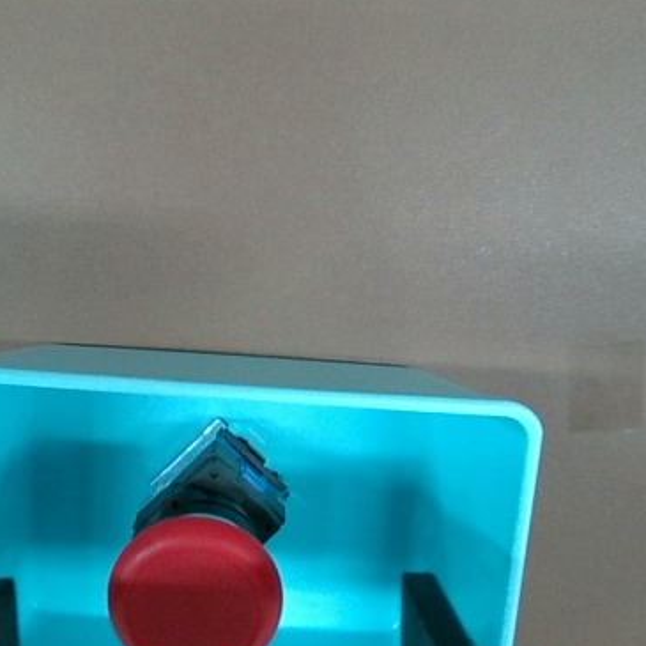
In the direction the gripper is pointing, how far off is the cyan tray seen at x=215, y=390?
1.0 centimeters.

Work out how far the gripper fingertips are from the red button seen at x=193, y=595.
1.0 centimeters.

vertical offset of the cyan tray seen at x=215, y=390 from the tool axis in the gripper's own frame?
4.8 centimeters up.

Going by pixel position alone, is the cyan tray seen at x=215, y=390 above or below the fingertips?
Above.

